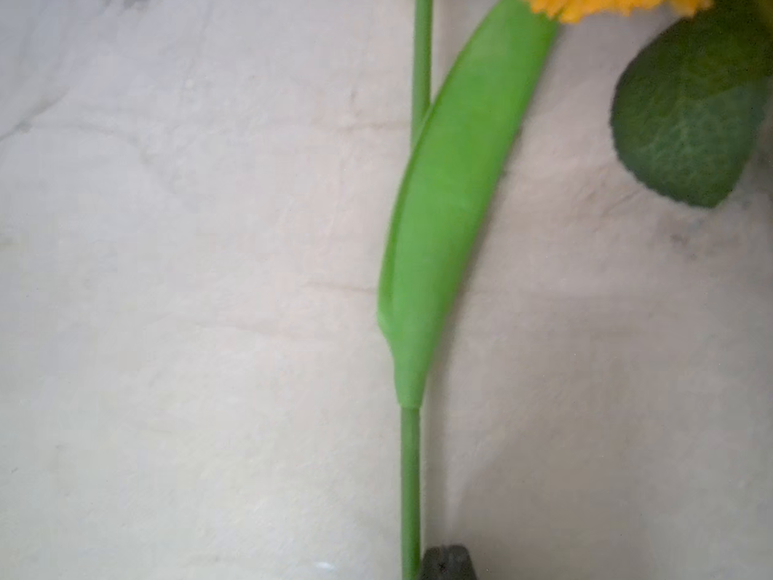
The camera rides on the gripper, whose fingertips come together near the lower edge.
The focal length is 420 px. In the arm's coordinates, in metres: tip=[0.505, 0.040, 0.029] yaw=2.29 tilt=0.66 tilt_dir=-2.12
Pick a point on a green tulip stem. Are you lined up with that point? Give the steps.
Green tulip stem: at (409, 476)
Where the gripper would land if lowered vertically: (449, 564)
Error right in the picture: about -0.009 m
Error up in the picture: about 0.020 m
Picture right, in the arm's axes = (cos(yaw), sin(yaw)) = (cos(2.29), sin(2.29)) = (-0.659, 0.752)
Picture up, in the arm's axes = (-sin(yaw), cos(yaw)) = (-0.752, -0.659)
Move = error right * picture right + error up * picture up = -0.009 * (-0.659, 0.752) + 0.020 * (-0.752, -0.659) = (-0.009, -0.020) m
Goal = tip + move = (0.505, 0.040) + (-0.009, -0.020) = (0.496, 0.020) m
Length of the move = sqrt((-0.009)^2 + (-0.020)^2) = 0.022 m
Lined up (within 0.02 m)? 0.022 >= 0.02, so no
